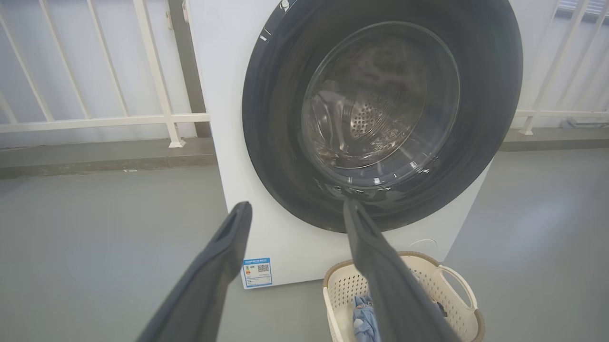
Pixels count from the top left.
### Estimate the distance between the camera and the door seen at (271, 142). In metres, please.
0.383 m.

### Estimate the distance between the camera and the surface at (483, 327). In metres, please.
0.413 m.

### Estimate the distance between the camera and the surface at (344, 149). In metres, please.
0.502 m.

### Estimate the distance between the camera and the surface at (306, 300). In metres, please.
0.605 m.

### Estimate the distance between the camera and the surface at (154, 166). In metres, please.
1.083 m.

### Estimate the distance between the camera and the surface at (432, 102). In metres, please.
0.450 m.

